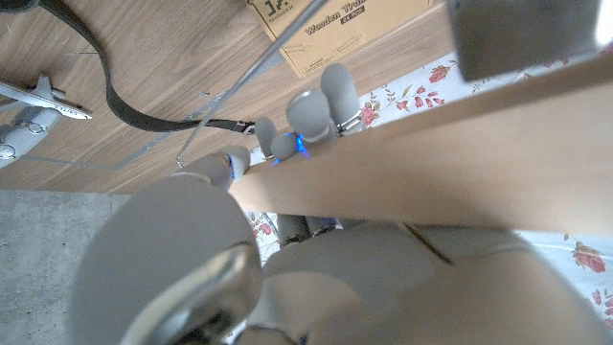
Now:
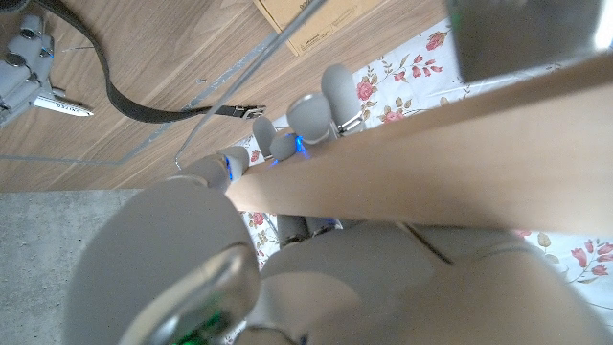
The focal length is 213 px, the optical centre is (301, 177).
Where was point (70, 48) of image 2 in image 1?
[74, 52]
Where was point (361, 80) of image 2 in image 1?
[364, 105]
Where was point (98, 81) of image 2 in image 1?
[99, 86]
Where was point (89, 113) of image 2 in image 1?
[87, 116]
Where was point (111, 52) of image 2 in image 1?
[115, 59]
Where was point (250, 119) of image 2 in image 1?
[251, 134]
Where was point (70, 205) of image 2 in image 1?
[59, 207]
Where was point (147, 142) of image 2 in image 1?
[145, 149]
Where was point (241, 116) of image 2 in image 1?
[242, 131]
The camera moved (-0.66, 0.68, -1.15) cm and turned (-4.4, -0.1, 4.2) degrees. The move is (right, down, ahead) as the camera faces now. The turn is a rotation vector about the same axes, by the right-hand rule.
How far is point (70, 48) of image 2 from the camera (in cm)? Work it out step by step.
Same point in image 1: (74, 52)
Lens distortion: small, but non-square pixels can throw off triangulation
Depth ≈ 29.5 cm
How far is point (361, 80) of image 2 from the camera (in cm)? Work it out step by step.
Same point in image 1: (364, 105)
Lens distortion: small, but non-square pixels can throw off triangulation
Depth ≈ 58.9 cm
